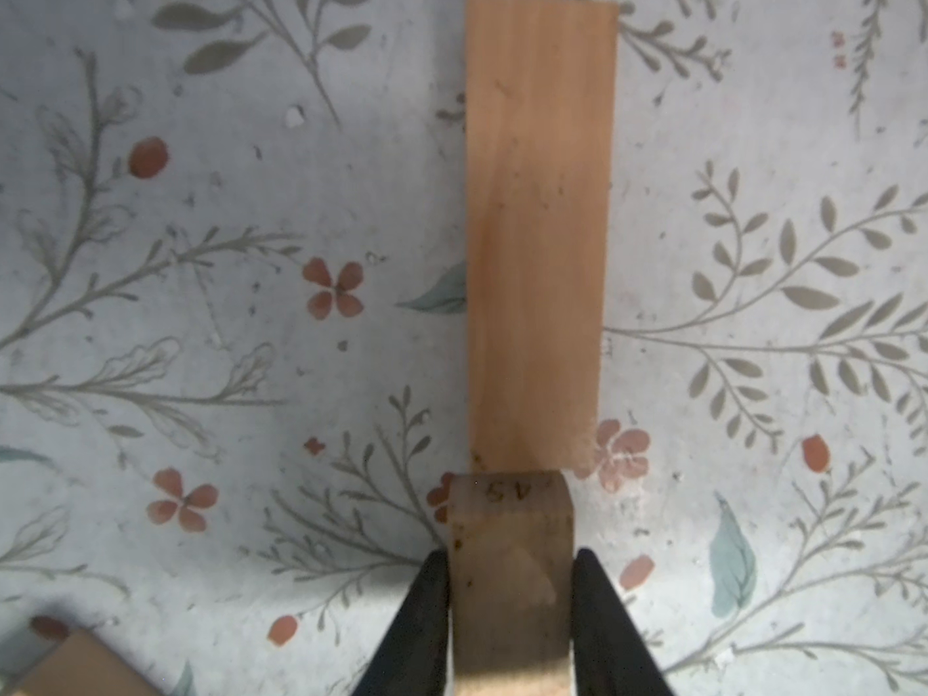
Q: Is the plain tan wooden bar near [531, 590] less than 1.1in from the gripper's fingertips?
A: yes
